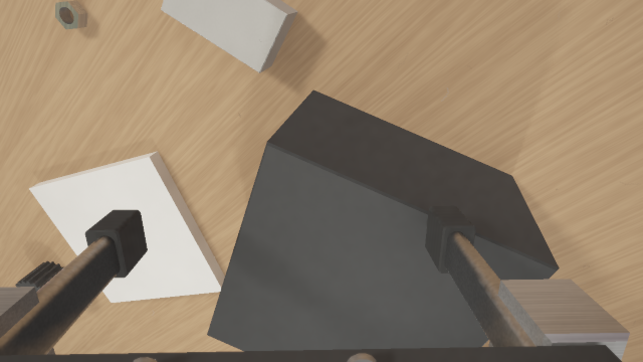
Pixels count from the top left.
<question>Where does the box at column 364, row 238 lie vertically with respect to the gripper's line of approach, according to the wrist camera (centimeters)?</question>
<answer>down: 0.9 cm</answer>
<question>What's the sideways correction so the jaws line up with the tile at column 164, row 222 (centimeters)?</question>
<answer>left: 8.9 cm</answer>
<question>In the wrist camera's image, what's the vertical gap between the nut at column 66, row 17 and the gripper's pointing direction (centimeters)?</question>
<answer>up: 7.3 cm</answer>
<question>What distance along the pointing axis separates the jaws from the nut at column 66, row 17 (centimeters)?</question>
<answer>10.3 cm</answer>
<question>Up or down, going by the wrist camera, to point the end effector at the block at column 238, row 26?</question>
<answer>up</answer>
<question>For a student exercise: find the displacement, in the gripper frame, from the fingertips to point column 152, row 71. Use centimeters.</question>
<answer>left: 7.9 cm, up: 4.5 cm and forward: 10.1 cm</answer>
